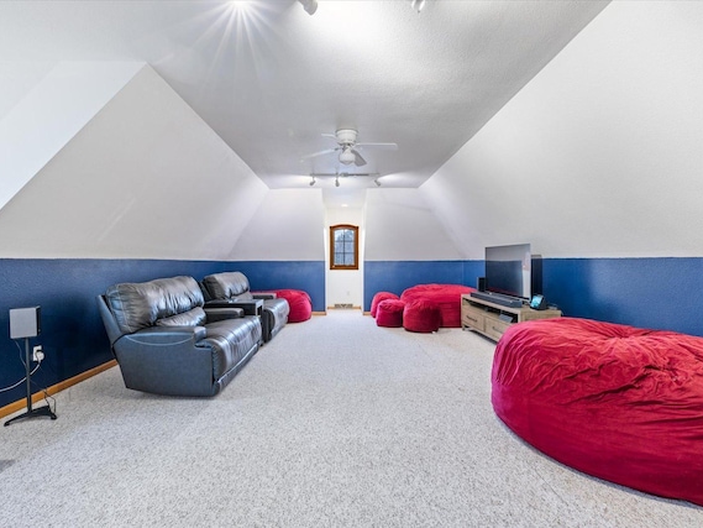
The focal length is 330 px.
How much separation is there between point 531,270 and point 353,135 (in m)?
2.88

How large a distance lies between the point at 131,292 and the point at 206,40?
2.23 m

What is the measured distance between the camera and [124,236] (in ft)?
12.1

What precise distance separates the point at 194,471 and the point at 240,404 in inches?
34.9

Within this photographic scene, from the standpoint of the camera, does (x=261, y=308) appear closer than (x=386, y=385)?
No

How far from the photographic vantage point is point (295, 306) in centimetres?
645

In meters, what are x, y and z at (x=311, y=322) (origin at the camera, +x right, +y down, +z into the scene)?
(-0.80, 1.15, 6.58)

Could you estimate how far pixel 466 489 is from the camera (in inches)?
70.9

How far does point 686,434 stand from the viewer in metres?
1.71

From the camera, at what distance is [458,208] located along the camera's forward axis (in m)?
5.83

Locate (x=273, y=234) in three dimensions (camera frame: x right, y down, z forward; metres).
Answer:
(-1.68, -0.64, 7.08)

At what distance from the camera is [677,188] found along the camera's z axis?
99.3 inches

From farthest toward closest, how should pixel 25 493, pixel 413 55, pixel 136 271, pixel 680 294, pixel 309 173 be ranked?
pixel 309 173
pixel 136 271
pixel 680 294
pixel 413 55
pixel 25 493

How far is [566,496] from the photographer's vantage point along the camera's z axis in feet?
5.77

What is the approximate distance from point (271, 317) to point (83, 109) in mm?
3240

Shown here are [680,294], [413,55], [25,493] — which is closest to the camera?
[25,493]

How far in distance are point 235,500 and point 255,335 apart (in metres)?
2.43

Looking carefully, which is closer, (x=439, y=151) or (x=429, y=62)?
(x=429, y=62)

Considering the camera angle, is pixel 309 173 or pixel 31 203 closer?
pixel 31 203

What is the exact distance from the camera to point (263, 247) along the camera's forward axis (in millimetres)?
7290

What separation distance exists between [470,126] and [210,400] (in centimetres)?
378

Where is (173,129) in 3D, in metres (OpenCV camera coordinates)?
(-1.74, -1.31, 3.19)

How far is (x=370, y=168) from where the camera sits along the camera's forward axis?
204 inches
